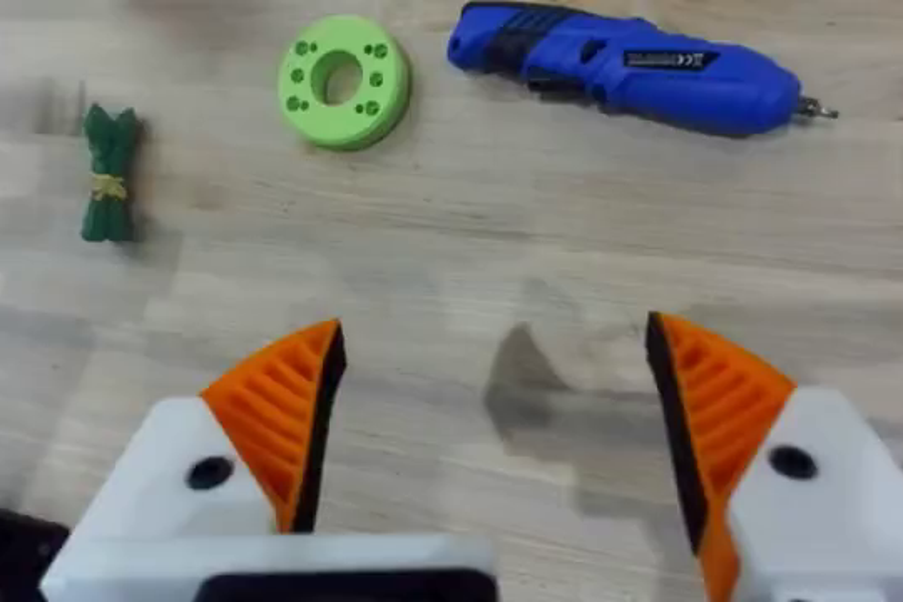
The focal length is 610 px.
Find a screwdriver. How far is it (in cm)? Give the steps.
Pixel: (626, 67)
Opposite edges: (453, 28), (837, 112)
Span in pixels = sqrt((837 - 453)**2 + (112 - 28)**2) = 393 px
Actual span ~ 23.2 cm
Distance = focal length * actual span / span in pixels = 610 * 23.2 / 393 = 36.0 cm
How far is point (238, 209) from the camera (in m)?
0.438
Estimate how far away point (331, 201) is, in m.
0.423
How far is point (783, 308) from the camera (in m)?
0.357
